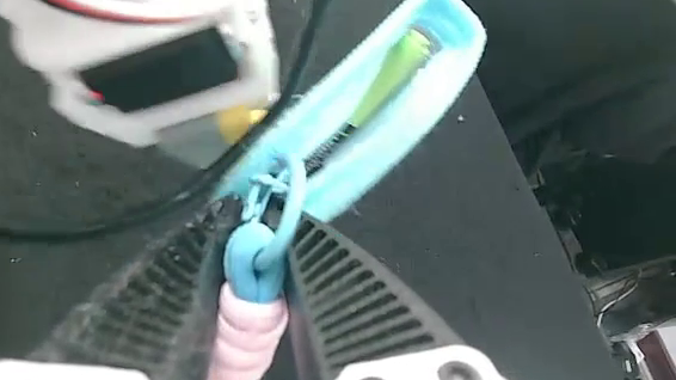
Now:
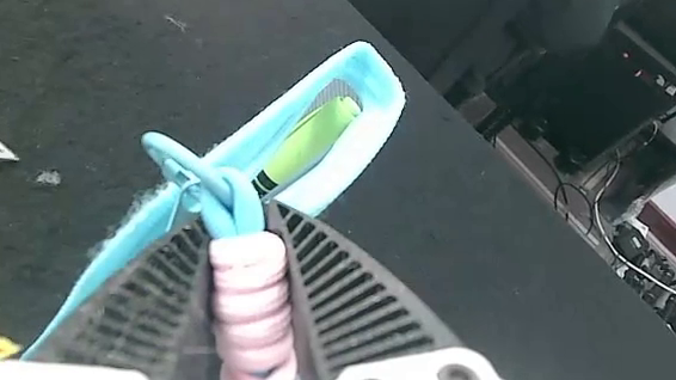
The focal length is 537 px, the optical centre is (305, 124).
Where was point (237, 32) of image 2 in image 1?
[352, 26]
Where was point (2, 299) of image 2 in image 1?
[72, 200]
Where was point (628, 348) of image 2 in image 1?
out of view
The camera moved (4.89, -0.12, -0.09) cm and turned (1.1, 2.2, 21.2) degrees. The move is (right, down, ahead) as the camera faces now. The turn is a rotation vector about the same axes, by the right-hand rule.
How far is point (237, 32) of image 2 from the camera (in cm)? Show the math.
Match in image 1: (352, 26)
Lens distortion: small
Corrected for the turn = (352, 26) rotated by (-1.1, -2.2, -21.2) degrees = (295, 30)
Parallax in x = 295 − 237 = 58 px
Pixels from centre = 295 − 305 = -10 px
Depth = (focal length × move right − pixels from centre × move ahead) / parallax = (537 × 4.89 − (-10) × (-0.09)) / 58 = (2625.93 − 0.9) / 58 = 2625.03 / 58 = 45.3 cm
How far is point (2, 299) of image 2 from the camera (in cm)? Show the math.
Match in image 1: (72, 200)
Lens distortion: small
Corrected for the turn = (72, 200) rotated by (-1.1, -2.2, -21.2) degrees = (93, 296)
Parallax in x = 93 − 2 = 91 px
Pixels from centre = 93 − 305 = -212 px
Depth = (focal length × move right − pixels from centre × move ahead) / parallax = (537 × 4.89 − (-212) × (-0.09)) / 91 = (2625.93 − 19.08) / 91 = 2606.85 / 91 = 28.6 cm
